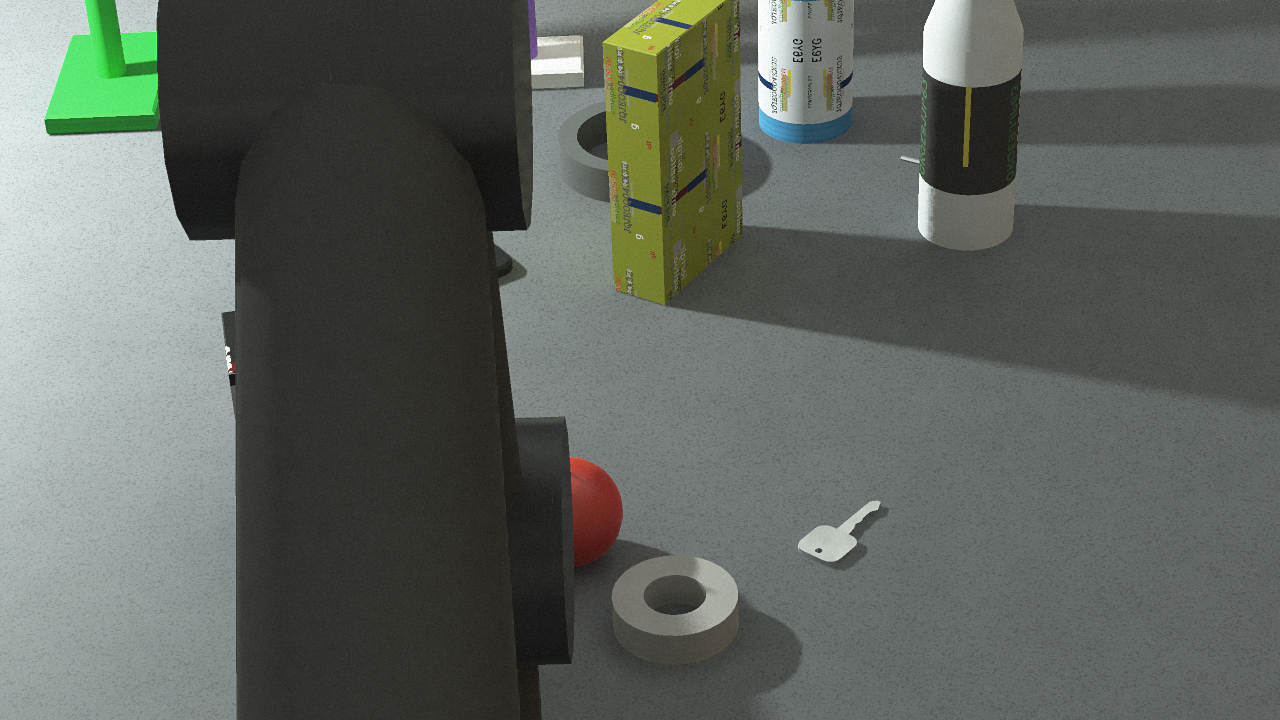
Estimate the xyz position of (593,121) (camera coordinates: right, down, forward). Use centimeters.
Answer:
(-3.1, -15.9, 173.7)

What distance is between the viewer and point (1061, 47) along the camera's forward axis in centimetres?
184.5

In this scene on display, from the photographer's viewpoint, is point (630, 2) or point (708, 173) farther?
point (630, 2)

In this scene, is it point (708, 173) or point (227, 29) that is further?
point (708, 173)

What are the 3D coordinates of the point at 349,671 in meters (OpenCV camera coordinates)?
(-0.077, 0.082, 0.687)

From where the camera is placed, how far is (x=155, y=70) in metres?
1.830

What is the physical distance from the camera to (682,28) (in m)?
1.513

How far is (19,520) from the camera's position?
1.426 meters

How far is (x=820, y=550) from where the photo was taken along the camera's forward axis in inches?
54.22

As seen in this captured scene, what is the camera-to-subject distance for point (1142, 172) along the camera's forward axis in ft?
5.566

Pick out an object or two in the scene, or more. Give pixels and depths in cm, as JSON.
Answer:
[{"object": "key", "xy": [835, 540], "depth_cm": 138.2}, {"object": "box", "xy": [673, 143], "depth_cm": 153.4}]

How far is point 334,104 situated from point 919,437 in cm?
72.2

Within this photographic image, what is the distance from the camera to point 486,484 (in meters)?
0.743

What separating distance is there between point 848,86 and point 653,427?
365 mm

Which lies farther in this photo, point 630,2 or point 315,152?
point 630,2

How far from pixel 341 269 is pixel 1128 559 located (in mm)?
708

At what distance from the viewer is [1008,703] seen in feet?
4.185
